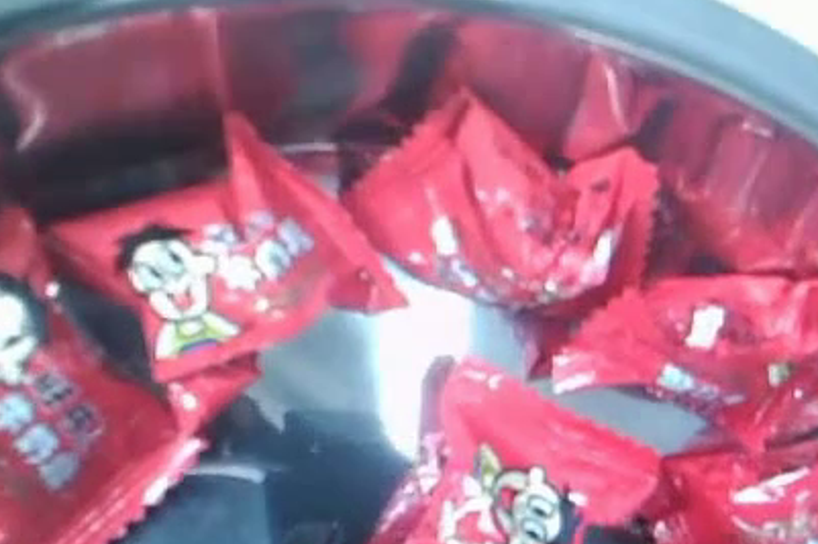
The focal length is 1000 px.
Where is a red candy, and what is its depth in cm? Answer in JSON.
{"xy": [225, 267], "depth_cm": 11.0}
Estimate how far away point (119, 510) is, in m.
0.117
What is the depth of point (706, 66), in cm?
10.7
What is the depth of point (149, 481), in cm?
11.7
